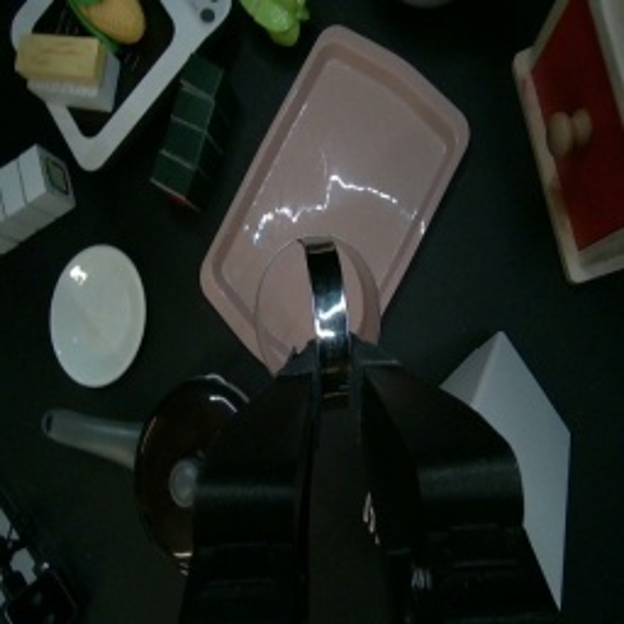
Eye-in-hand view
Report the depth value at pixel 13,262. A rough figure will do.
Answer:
In this image, the depth of pixel 13,262 is roughly 39 cm.
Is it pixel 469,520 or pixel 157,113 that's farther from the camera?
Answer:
In this photo, of pixel 469,520 and pixel 157,113, the more distant one is pixel 157,113.
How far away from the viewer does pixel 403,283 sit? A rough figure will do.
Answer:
Along the camera's viewing axis, pixel 403,283 is 32 cm out.
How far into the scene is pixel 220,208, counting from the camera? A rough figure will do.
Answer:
The range from the camera to pixel 220,208 is 35 cm.
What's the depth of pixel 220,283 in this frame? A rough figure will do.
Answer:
The scene depth at pixel 220,283 is 34 cm.
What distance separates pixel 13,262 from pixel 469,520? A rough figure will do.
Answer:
The straight-line distance between pixel 13,262 and pixel 469,520 is 47 cm.
